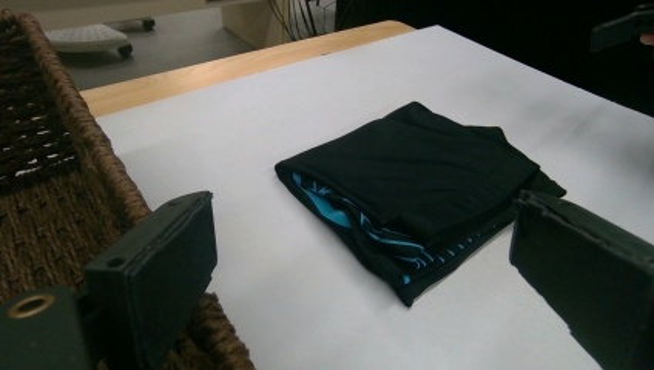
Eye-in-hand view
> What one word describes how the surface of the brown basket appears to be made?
Woven
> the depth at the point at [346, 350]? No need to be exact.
~20 cm
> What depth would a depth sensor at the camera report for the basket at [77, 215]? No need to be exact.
~24 cm
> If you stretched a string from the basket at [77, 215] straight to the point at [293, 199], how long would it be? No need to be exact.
~16 cm
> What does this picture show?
A folded black garment with blue printed markings lies on a white-covered table beside a brown basket, with dark gripper fingers in the foreground.
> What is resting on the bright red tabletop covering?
The covering is white, not red; folded dark fabric rests on it.
